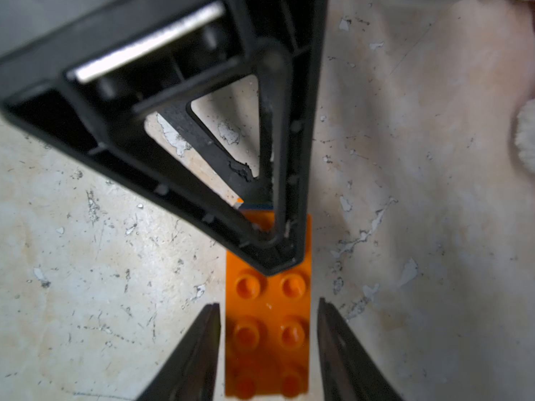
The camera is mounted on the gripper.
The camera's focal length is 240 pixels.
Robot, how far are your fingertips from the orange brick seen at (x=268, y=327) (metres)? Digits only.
0.004
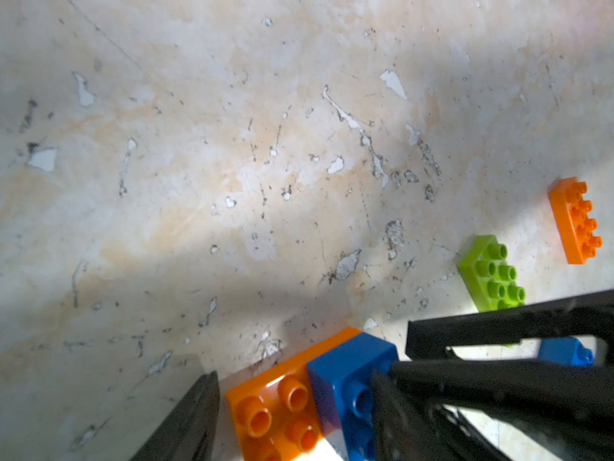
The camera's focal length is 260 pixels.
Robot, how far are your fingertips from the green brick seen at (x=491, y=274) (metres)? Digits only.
0.129
